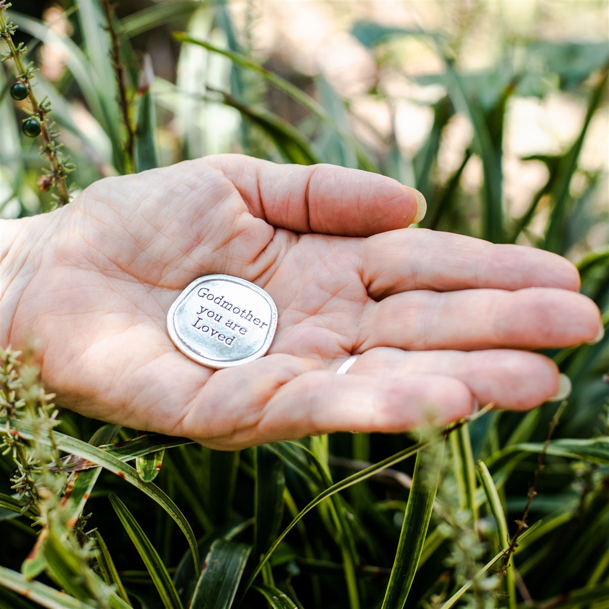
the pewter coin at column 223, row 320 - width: 0.033 m
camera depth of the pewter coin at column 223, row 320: 0.210 m
